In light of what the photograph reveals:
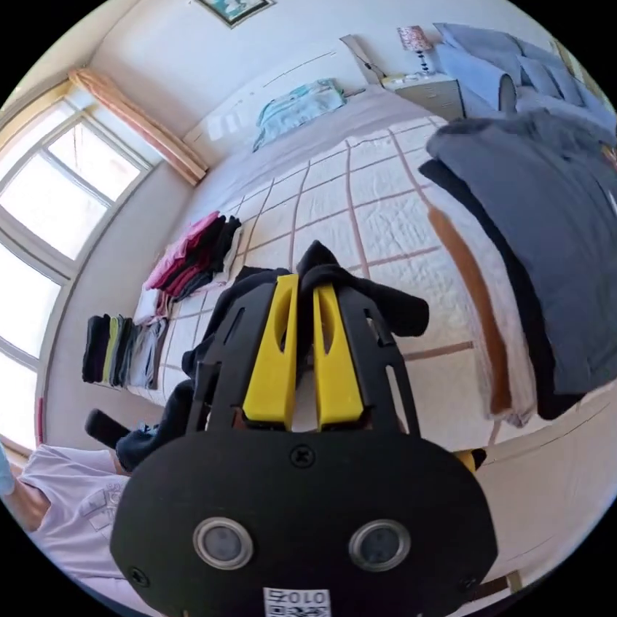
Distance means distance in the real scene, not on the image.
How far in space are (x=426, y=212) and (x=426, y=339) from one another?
31.8 cm

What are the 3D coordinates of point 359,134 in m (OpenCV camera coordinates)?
(0.252, -0.850, 0.757)

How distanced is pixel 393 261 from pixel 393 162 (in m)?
0.441

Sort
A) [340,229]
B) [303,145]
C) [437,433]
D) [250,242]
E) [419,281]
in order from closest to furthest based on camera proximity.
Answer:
[437,433]
[419,281]
[340,229]
[250,242]
[303,145]

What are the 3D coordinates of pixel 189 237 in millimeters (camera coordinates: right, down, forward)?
(-430, -254, 628)

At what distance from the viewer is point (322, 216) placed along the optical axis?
23.89 inches

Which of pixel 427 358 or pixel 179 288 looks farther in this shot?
pixel 179 288

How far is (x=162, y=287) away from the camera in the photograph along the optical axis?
745 mm

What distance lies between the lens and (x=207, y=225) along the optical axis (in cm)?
70.5

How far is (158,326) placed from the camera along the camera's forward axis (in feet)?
2.836

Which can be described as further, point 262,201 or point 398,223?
point 262,201

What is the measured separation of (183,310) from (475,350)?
1032 mm

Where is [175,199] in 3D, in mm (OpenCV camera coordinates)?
(-1513, -1228, 1804)

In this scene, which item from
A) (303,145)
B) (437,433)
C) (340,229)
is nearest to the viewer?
(437,433)

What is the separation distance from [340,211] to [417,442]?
0.630 metres

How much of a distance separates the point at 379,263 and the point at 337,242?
0.463 feet

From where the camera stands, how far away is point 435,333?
32.3 centimetres

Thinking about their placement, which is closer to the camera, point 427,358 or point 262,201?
point 427,358

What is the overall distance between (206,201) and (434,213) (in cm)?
173.4

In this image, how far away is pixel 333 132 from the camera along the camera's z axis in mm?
914

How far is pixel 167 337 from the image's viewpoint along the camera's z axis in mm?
818

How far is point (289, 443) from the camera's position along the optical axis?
4.8 cm

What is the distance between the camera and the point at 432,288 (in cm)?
35.5
